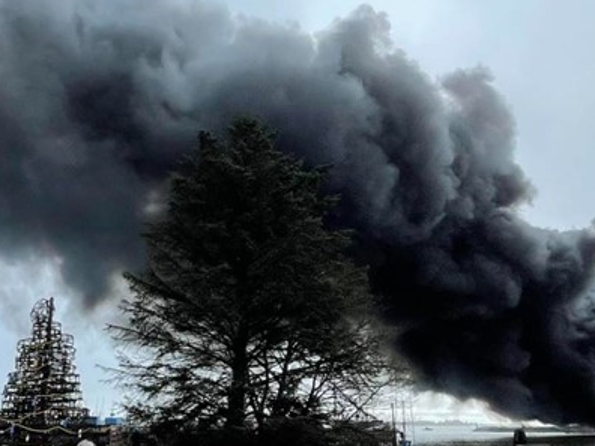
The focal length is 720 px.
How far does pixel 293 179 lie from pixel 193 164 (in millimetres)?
3262

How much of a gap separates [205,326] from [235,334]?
34.8 inches

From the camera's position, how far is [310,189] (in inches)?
878

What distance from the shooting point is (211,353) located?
19.6 m

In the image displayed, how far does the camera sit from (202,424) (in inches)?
735

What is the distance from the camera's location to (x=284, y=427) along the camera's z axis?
725 inches

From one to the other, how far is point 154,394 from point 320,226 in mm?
6769

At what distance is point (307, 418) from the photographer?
730 inches

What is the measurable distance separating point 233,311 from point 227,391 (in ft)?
6.87

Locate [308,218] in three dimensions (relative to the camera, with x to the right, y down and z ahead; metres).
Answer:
(0.25, -0.11, 21.03)

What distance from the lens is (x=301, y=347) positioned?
19345mm

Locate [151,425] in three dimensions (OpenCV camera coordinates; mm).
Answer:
(-3903, 5329, 18746)

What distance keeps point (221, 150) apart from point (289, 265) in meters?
4.88

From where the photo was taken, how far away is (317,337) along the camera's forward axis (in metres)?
19.1

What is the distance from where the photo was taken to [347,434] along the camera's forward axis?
18.4 meters

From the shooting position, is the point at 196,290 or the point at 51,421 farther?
the point at 51,421

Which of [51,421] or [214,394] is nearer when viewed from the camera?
[214,394]

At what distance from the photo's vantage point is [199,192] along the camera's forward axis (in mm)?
21091

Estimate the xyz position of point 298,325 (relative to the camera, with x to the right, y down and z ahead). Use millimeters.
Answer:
(-52, 2738, 19254)

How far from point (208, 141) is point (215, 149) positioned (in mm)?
554
